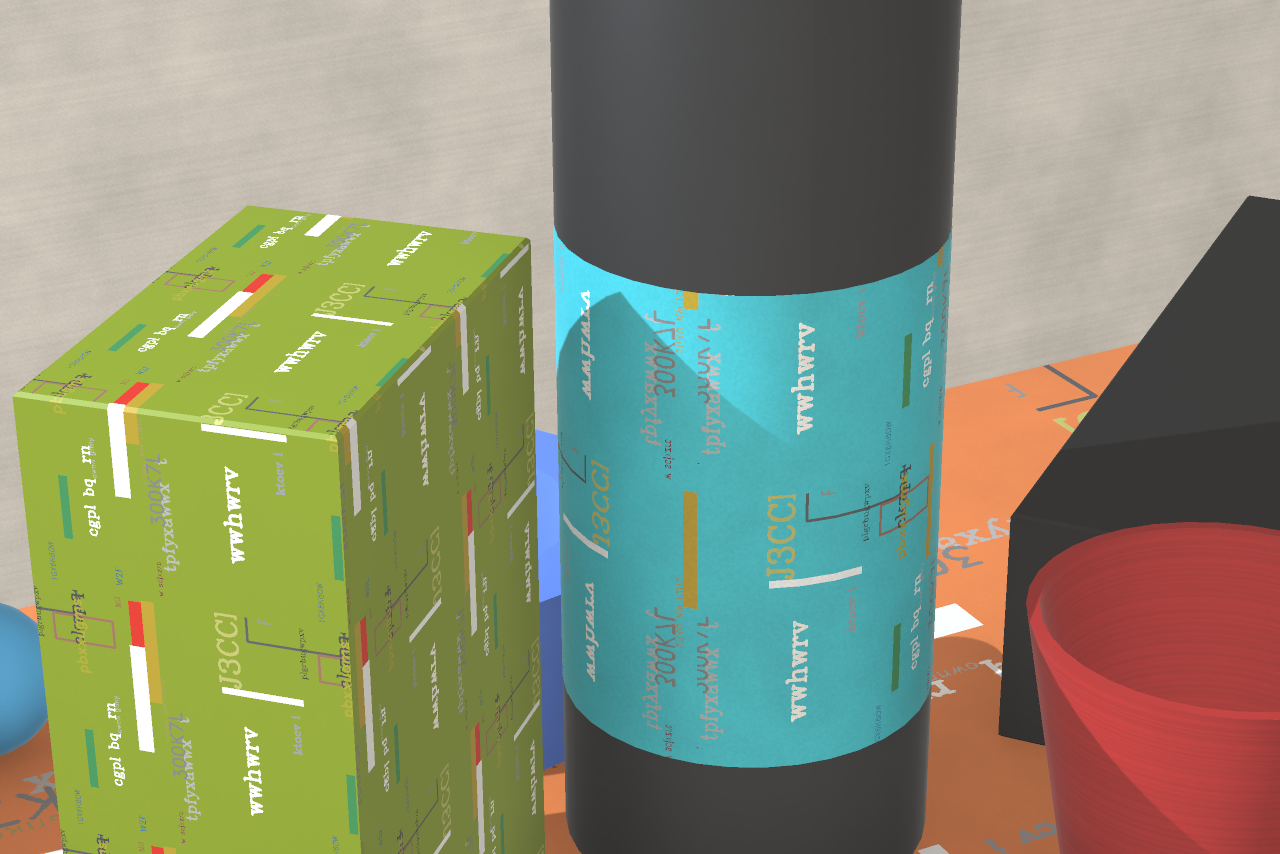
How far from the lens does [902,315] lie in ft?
1.99

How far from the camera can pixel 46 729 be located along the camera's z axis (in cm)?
73.3

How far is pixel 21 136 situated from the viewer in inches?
41.45

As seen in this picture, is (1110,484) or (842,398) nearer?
(842,398)

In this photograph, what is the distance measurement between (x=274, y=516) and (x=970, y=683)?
285 mm

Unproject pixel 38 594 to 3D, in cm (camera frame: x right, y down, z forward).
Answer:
(-11.5, 3.2, 54.1)

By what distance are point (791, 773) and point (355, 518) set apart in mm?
162

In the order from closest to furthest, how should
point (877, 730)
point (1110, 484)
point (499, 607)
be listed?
1. point (499, 607)
2. point (877, 730)
3. point (1110, 484)

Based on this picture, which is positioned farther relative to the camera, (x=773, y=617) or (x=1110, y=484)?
(x=1110, y=484)

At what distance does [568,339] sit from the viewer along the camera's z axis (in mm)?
625

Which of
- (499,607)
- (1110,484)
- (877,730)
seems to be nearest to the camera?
(499,607)

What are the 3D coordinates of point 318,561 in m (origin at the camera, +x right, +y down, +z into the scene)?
(-0.059, 0.024, 0.518)

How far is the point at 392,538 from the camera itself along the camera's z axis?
538 millimetres

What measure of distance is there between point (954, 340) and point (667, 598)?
69.4 centimetres

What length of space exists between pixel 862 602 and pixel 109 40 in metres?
0.52

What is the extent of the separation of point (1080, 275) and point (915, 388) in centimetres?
72.2

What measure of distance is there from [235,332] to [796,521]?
136 mm

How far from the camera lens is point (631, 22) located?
574 mm

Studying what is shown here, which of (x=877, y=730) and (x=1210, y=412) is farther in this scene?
(x=1210, y=412)

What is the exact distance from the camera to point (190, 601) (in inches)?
20.90

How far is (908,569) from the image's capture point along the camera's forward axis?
638mm

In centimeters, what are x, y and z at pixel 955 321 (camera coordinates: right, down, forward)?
(14.4, -4.8, 129.8)

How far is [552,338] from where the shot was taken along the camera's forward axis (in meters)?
1.20
